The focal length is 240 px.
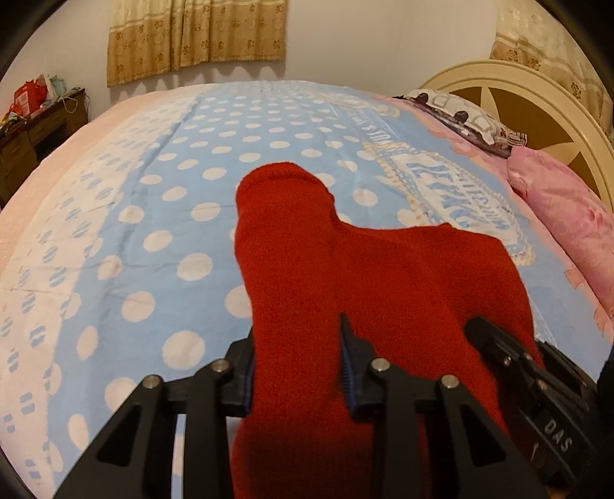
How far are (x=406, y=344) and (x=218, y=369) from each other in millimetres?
88

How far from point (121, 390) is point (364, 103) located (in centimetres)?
86.7

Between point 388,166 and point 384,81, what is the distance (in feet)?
6.587

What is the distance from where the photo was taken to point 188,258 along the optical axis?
18.5 cm

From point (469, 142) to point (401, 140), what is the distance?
52.5cm

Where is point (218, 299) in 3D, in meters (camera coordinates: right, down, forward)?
(-0.060, 0.028, 0.165)

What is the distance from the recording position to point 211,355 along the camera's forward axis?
13.7cm

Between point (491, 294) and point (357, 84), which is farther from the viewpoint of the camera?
point (357, 84)

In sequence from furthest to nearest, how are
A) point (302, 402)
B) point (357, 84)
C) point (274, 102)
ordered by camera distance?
point (357, 84), point (274, 102), point (302, 402)

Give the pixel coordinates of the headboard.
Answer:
[533,100]

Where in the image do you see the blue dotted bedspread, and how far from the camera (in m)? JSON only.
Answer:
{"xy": [153, 230], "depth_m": 0.200}

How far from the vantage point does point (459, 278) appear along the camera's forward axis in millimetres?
125

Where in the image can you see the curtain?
[195,34]

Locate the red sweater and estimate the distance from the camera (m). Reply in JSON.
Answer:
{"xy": [345, 276], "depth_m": 0.129}

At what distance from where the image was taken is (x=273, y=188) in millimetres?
145

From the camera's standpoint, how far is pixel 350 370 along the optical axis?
0.075 m

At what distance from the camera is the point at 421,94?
0.837 meters

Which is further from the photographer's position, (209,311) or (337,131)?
(337,131)

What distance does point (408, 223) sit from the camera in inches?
9.38

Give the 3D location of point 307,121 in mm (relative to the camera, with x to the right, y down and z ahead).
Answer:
(15, -287, 421)

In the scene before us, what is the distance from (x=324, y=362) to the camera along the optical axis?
8.4 centimetres
